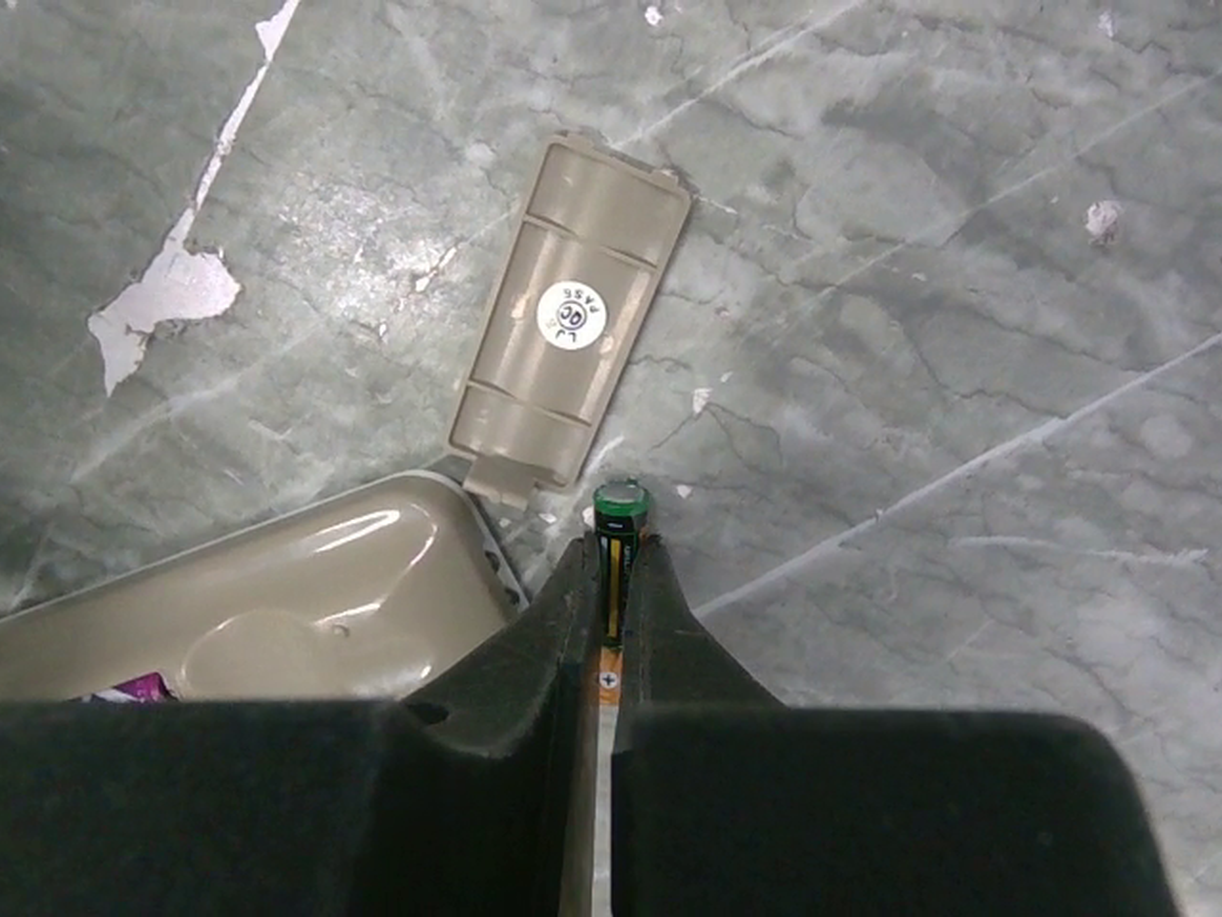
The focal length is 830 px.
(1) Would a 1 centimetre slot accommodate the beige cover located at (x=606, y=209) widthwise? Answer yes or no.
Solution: no
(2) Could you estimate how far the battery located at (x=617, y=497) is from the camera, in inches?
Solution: around 5.6 inches
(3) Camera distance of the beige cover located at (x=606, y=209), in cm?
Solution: around 12.8 centimetres
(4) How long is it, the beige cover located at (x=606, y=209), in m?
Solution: around 0.062 metres
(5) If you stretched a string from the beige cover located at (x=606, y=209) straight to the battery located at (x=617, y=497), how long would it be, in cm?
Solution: around 4.8 centimetres
